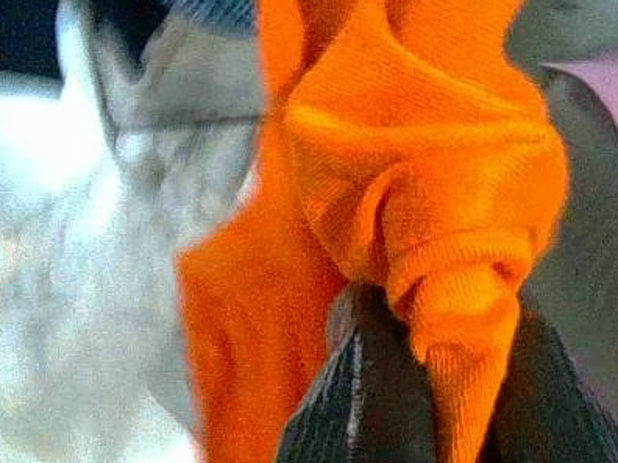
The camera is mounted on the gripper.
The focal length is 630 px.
1. What's the depth of the spot at column 468, row 161 in this frame? A rough figure will do.
around 0.07 m
2. Give the range difference of the spot at column 231, row 364 relative to the spot at column 425, row 119. A rough figure will do.
around 0.05 m
3. Kindly provide the distance between the spot at column 231, row 364 and the spot at column 390, row 64. A rough figure will do.
around 0.07 m
4. Identify whichever of the spot at column 17, row 184 and the spot at column 390, row 64 lies farther from the camera.
the spot at column 17, row 184
5. What is the true 3D distance from the spot at column 468, row 161 to the spot at column 17, row 184? A rough figure will do.
around 1.15 m
6. Estimate depth: the spot at column 540, row 348. A rough figure will do.
around 0.07 m
